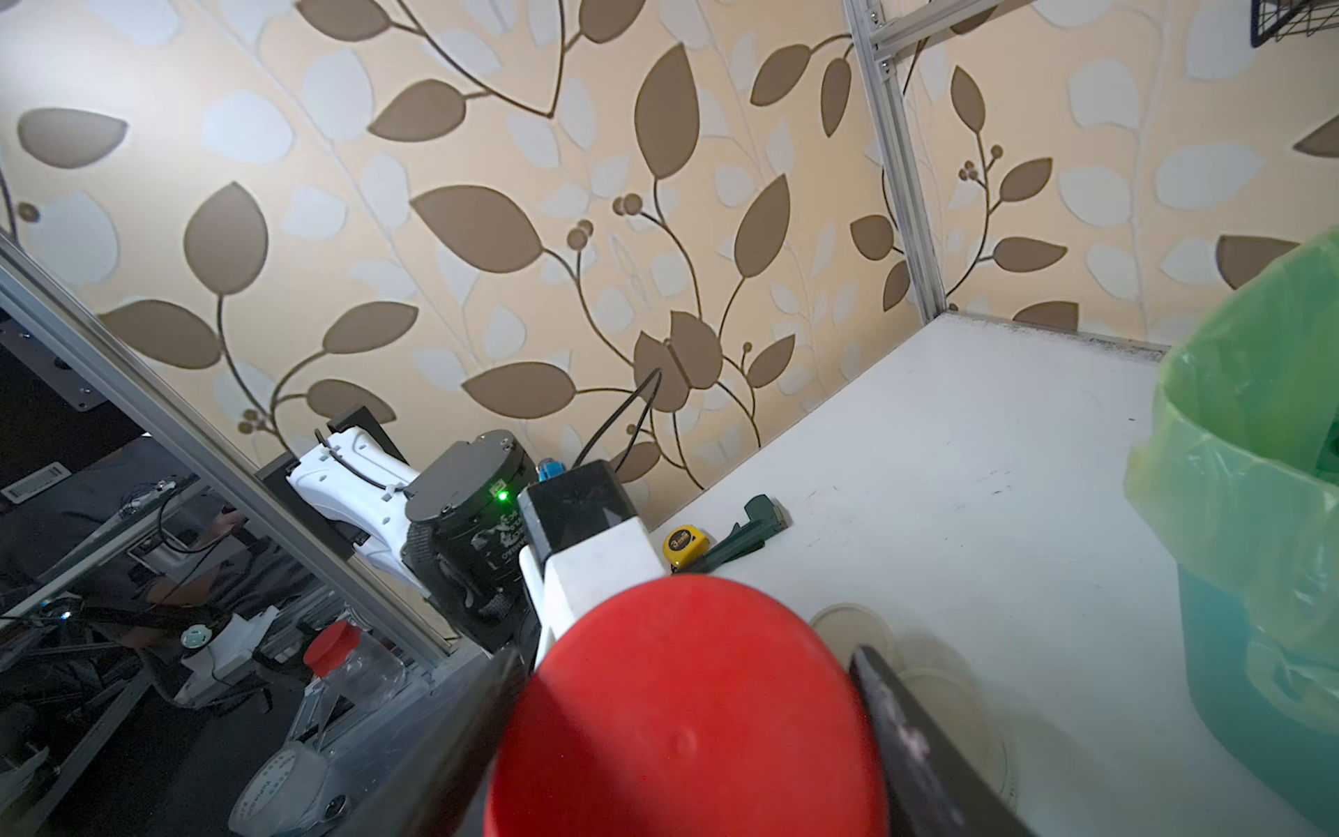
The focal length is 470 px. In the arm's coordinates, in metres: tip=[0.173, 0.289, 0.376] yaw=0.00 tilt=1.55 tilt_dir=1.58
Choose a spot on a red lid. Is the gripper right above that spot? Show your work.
Red lid: at (690, 722)
Spot straight below the gripper: (683, 677)
Error right in the image ≈ 0.006 m
Error up in the image ≈ -0.014 m
Image right, in the arm's axes = (cos(yaw), sin(yaw)) = (cos(0.00), sin(0.00)) = (1.000, 0.000)
Image up, in the arm's axes = (-sin(yaw), cos(yaw)) = (0.000, 1.000)
Move = error right × image right + error up × image up = 0.006 × (1.000, 0.000) + (-0.014) × (0.000, 1.000) = (0.006, -0.014) m
Target = tip + move = (0.173, 0.289) + (0.006, -0.014) = (0.179, 0.275) m
Distance to move = √(0.006² + (-0.014)²) = 0.015 m
Lined up (within 0.02 m)? 0.015 < 0.02, so yes
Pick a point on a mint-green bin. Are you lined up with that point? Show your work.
Mint-green bin: at (1229, 478)
Spot straight below the gripper: (683, 677)
Error right in the image ≈ 0.181 m
Error up in the image ≈ 0.092 m
Image right, in the arm's axes = (cos(yaw), sin(yaw)) = (cos(0.00), sin(0.00)) = (1.000, 0.000)
Image up, in the arm's axes = (-sin(yaw), cos(yaw)) = (0.000, 1.000)
Move = error right × image right + error up × image up = 0.181 × (1.000, 0.000) + 0.092 × (0.000, 1.000) = (0.181, 0.092) m
Target = tip + move = (0.173, 0.289) + (0.181, 0.092) = (0.354, 0.381) m
Distance to move = √(0.181² + 0.092²) = 0.203 m
Lined up (within 0.02 m)? 0.203 ≥ 0.02, so no
